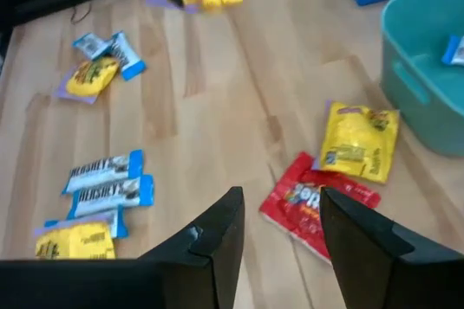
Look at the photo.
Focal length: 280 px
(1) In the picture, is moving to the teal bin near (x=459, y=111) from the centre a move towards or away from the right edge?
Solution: Towards.
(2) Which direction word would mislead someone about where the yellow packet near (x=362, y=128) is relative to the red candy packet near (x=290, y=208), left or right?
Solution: Left.
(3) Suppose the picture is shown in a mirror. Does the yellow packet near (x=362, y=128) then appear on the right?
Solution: No.
